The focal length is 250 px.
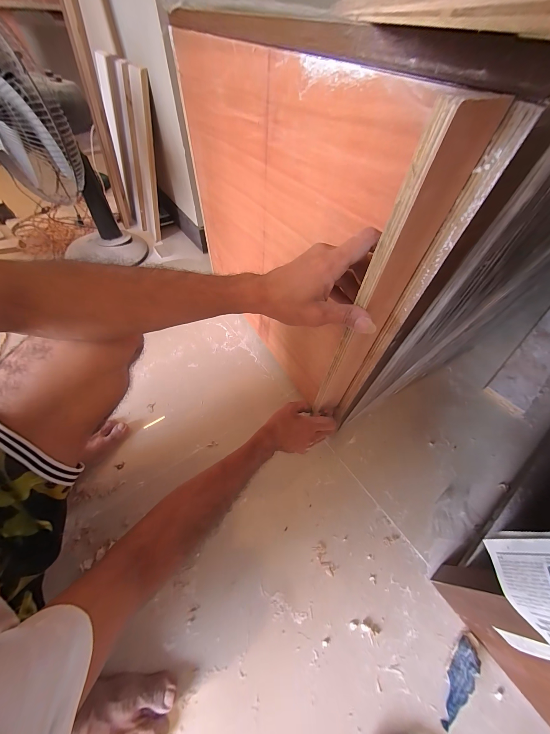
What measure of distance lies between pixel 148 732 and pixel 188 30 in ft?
3.57

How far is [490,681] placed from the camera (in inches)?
15.39

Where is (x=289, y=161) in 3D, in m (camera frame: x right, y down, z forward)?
(0.021, -0.290, 0.347)

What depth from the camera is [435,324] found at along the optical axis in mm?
369

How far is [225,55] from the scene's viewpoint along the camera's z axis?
1.244 feet

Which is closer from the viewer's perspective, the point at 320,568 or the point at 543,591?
the point at 543,591

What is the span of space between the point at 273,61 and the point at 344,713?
2.932 ft

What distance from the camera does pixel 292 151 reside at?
33.5 centimetres

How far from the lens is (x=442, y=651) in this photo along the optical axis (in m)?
0.41

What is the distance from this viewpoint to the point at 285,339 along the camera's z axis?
610 mm

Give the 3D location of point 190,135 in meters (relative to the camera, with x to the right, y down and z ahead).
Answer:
(-0.202, -0.551, 0.585)

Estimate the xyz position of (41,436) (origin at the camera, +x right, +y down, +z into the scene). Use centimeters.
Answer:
(-28.7, 8.5, 30.3)

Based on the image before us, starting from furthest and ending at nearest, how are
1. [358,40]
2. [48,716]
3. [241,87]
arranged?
[241,87], [358,40], [48,716]

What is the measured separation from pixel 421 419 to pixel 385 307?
0.47 meters

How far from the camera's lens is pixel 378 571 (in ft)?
1.52

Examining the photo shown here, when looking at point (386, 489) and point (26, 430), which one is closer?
point (26, 430)

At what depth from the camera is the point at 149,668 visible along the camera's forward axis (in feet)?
1.23

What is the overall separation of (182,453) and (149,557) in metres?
0.30

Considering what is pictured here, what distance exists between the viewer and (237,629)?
411 mm

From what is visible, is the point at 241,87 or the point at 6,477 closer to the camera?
the point at 6,477

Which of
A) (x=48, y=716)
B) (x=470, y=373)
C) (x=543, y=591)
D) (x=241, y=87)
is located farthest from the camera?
(x=470, y=373)

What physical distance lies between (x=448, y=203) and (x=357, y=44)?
16.9cm

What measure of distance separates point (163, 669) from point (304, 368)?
1.836 ft
